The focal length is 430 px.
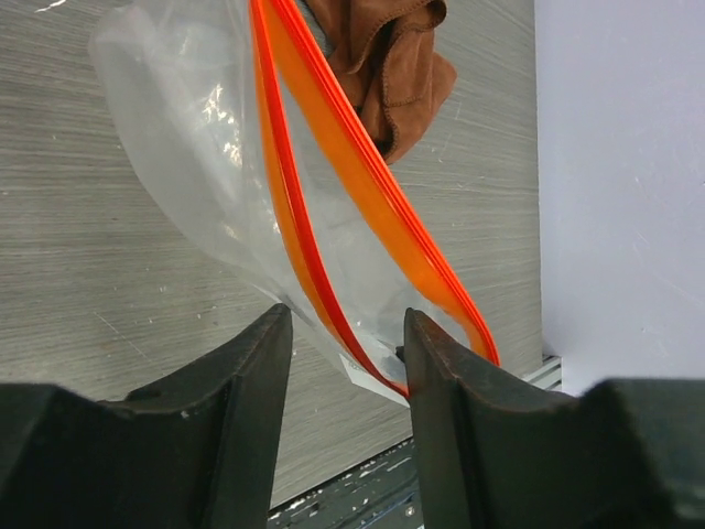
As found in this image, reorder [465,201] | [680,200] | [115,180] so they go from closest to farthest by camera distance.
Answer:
[115,180]
[465,201]
[680,200]

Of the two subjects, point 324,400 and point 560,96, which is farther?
point 560,96

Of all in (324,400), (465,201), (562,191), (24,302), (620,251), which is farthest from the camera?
(562,191)

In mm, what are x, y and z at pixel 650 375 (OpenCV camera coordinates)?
(476, 174, 683)

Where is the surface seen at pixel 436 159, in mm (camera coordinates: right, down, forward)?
(101, -129, 521)

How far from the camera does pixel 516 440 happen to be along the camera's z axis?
0.166ft

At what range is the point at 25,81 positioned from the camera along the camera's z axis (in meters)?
0.25

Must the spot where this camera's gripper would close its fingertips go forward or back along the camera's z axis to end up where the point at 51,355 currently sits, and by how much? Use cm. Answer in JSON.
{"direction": "forward", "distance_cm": 10.7}

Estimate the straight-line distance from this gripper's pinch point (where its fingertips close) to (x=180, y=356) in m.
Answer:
0.21

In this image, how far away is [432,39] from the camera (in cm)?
42.9

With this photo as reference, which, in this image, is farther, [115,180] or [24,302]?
[115,180]

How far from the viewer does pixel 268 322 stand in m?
0.13

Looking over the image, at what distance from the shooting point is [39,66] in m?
0.25

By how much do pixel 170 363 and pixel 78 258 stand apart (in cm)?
9.3

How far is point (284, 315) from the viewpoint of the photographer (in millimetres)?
137

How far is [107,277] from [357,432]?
0.28 m

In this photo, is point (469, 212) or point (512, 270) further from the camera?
point (512, 270)

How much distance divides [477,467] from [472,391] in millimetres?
14

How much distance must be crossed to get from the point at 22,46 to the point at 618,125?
754 mm

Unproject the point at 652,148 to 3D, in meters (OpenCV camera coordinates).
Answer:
(0.455, -0.180, 0.649)

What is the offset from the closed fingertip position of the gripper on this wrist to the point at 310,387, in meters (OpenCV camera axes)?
(-0.037, 0.092, 0.241)

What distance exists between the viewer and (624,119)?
67.2cm

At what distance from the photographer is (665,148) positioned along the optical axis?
2.088 feet

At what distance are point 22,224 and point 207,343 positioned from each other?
0.457 feet

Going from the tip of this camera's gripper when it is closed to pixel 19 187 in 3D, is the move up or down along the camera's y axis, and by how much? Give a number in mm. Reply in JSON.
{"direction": "up", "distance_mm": 62}

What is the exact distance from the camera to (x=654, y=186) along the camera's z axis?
0.65m

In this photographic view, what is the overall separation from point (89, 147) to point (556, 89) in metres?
0.73
